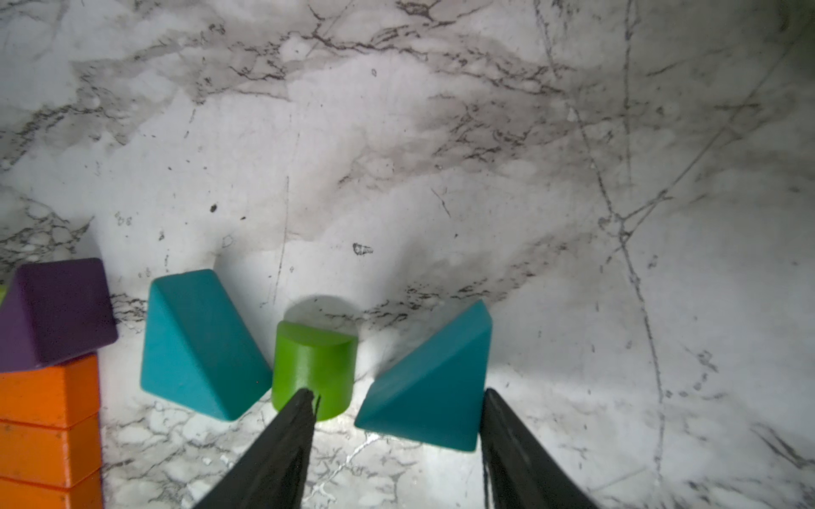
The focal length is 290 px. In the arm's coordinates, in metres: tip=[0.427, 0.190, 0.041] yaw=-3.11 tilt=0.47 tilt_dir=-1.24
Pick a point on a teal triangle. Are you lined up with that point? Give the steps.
Teal triangle: at (205, 368)
Spot straight below the gripper: (401, 412)
Error right in the picture ≈ -0.074 m
Error up in the picture ≈ 0.008 m
Picture right, in the arm's axes = (cos(yaw), sin(yaw)) = (cos(-3.11), sin(-3.11)) = (-1.000, -0.032)
Picture up, in the arm's axes = (-sin(yaw), cos(yaw)) = (0.032, -1.000)
Move = error right × picture right + error up × picture up = -0.074 × (-1.000, -0.032) + 0.008 × (0.032, -1.000) = (0.074, -0.006) m
Goal = tip + move = (0.427, 0.190) + (0.074, -0.006) = (0.501, 0.184) m
Distance to move = √(0.074² + (-0.006)²) = 0.074 m
Lined up (within 0.02 m)? 0.074 ≥ 0.02, so no
